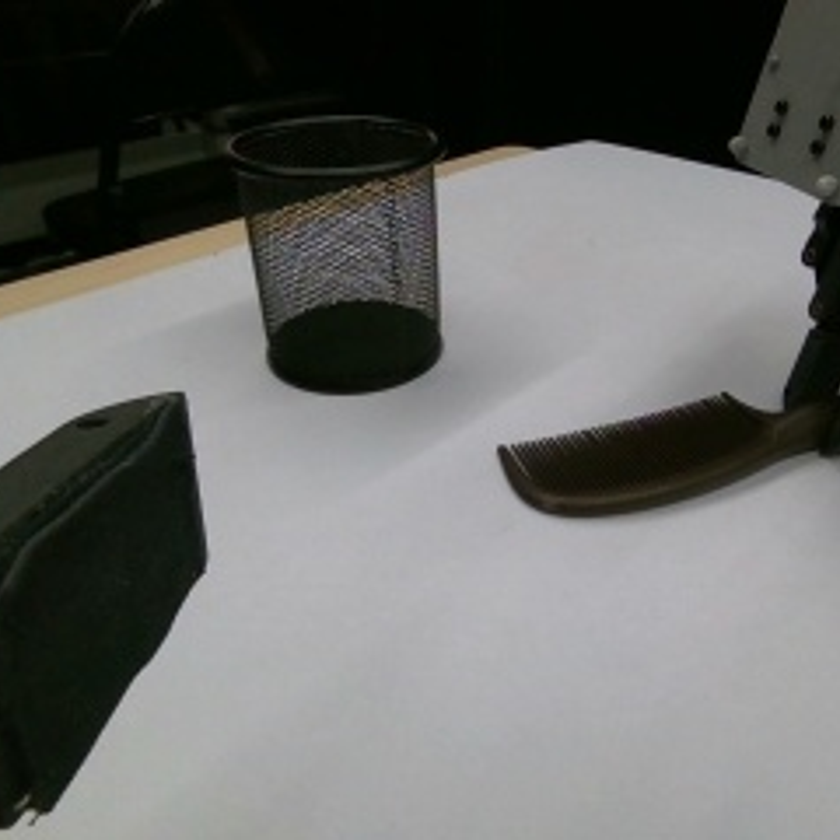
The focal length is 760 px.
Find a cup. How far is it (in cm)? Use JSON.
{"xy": [334, 173], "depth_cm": 27.8}
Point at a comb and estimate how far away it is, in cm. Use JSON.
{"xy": [631, 463], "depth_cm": 29.0}
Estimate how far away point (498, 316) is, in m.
0.403
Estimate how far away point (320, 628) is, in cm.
22.8
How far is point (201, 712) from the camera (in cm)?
20.3
